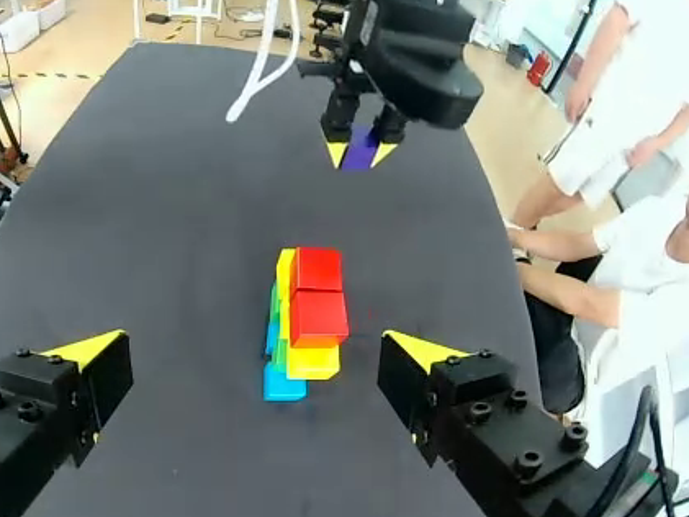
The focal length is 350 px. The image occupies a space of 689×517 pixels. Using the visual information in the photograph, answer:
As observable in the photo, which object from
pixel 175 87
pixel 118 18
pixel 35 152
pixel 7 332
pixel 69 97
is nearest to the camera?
pixel 7 332

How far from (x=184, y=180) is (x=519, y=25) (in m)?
4.962

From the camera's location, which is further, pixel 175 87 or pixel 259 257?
pixel 175 87

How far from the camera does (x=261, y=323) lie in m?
0.313

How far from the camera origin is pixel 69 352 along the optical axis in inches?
2.75

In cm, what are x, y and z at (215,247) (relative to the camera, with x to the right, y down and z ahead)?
(-13.2, -1.0, 33.8)

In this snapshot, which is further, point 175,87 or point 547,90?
point 547,90

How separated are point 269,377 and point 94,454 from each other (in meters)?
0.170

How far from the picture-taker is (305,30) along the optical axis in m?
2.296

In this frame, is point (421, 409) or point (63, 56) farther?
point (63, 56)

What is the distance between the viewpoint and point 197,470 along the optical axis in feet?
0.747

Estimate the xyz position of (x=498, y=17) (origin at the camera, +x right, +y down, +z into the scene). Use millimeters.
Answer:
(2185, -2898, 3323)

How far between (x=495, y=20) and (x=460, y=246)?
177.79 inches

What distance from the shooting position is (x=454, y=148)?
0.563 metres

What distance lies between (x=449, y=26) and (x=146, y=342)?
1.122ft

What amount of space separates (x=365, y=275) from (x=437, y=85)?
0.235m

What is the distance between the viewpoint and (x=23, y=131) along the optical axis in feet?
3.513

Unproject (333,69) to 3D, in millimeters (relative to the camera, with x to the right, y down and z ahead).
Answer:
(-3, -135, 224)

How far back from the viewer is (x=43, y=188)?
0.295 m

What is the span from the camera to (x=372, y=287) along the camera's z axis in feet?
1.217

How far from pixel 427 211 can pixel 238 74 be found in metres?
0.386

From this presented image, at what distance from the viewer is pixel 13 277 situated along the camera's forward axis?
23.6 cm

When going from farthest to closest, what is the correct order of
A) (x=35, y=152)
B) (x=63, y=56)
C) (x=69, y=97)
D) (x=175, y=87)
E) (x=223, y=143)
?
(x=63, y=56)
(x=69, y=97)
(x=35, y=152)
(x=175, y=87)
(x=223, y=143)
